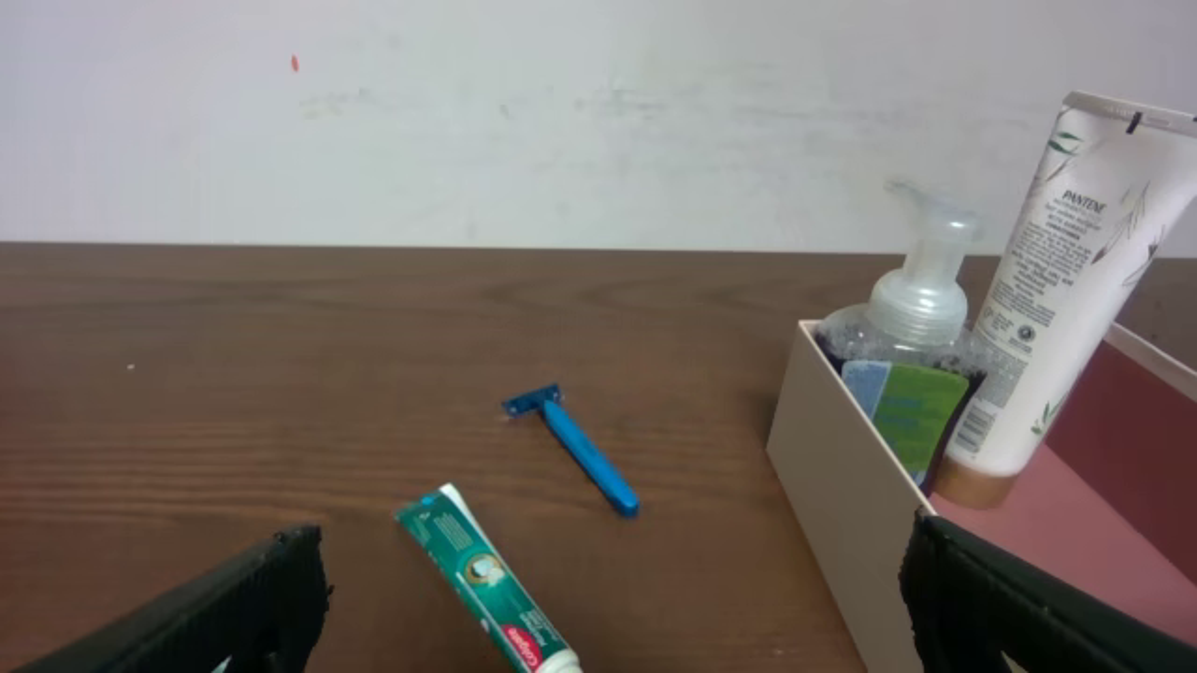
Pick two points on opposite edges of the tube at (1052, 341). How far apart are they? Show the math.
True size ≈ 21.0 cm
Opposite edges: (986, 508), (1146, 106)
Size in the image = sqrt((1146 - 986)^2 + (508 - 106)^2) = 433 px
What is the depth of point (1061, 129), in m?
0.27
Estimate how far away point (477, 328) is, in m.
0.48
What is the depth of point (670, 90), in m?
0.55
